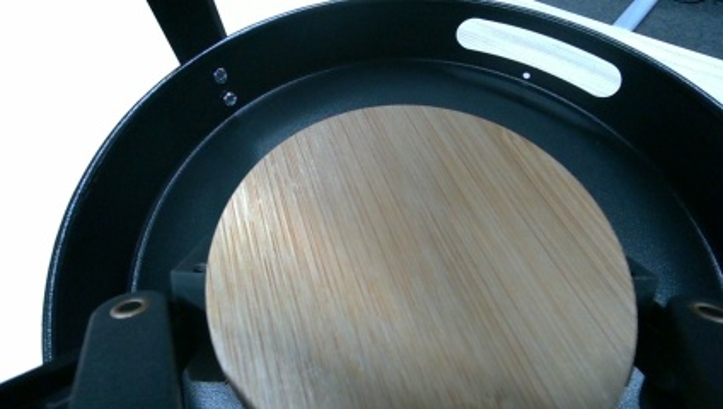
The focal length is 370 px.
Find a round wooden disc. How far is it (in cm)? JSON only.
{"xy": [420, 285], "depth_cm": 6.6}
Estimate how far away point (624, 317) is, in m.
0.063
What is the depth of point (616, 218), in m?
0.164
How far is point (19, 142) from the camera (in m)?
0.194
